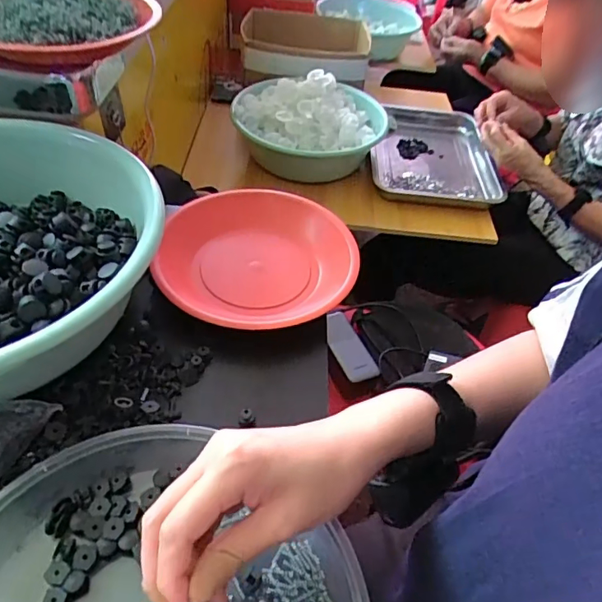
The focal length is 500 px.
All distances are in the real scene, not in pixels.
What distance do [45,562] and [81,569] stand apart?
30mm

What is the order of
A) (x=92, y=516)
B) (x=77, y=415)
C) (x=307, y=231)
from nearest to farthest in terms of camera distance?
(x=92, y=516) < (x=77, y=415) < (x=307, y=231)

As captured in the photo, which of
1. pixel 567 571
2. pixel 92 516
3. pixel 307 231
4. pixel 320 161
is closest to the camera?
pixel 567 571

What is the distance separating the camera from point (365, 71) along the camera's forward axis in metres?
1.25

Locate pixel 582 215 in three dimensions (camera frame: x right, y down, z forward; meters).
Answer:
(0.558, -0.170, 0.985)

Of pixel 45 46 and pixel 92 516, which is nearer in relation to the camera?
pixel 92 516

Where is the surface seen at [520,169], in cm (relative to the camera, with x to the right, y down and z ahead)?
(44.3, -26.6, 100.1)

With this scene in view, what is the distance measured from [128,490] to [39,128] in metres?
0.35

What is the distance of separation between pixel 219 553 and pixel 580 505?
16.0 centimetres

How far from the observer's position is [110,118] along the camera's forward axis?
604 millimetres

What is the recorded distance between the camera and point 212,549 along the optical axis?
0.788 feet

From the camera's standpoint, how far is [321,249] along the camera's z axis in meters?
0.51

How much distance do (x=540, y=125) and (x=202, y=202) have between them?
98.1 cm

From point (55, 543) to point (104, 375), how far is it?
0.12 meters

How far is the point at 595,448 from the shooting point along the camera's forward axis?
19.3 centimetres

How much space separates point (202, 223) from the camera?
0.52m

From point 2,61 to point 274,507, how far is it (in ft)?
1.52

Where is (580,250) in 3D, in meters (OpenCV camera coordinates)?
(0.607, -0.110, 1.080)

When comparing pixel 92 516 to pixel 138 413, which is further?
pixel 138 413

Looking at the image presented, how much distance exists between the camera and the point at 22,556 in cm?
30.8

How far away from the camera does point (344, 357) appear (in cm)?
73.0

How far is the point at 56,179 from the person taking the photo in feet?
1.61

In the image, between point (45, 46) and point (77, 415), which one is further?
point (45, 46)
